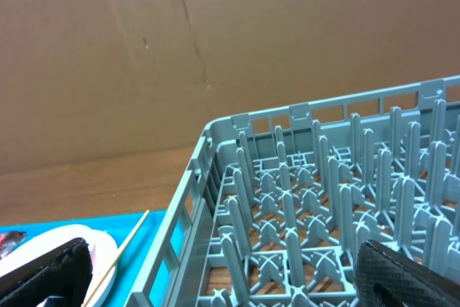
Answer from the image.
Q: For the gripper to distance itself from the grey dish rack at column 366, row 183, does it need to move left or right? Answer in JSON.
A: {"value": "left"}
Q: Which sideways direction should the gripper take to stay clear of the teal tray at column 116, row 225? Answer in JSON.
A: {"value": "right"}
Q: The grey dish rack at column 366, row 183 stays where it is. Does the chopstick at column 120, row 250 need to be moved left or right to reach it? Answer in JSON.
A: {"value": "right"}
